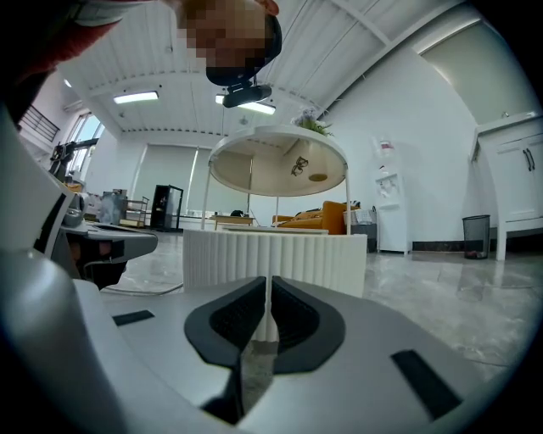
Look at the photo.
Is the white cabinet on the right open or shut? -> The white cabinet is shut.
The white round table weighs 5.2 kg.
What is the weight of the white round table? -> 5.2 kg
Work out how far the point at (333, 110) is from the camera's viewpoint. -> 200 cm
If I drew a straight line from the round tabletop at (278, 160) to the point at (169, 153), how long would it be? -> 426 cm
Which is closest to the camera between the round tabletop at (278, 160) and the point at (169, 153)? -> the round tabletop at (278, 160)
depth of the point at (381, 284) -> 34 cm
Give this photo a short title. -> Gripper view of a round white table
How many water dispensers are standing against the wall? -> One
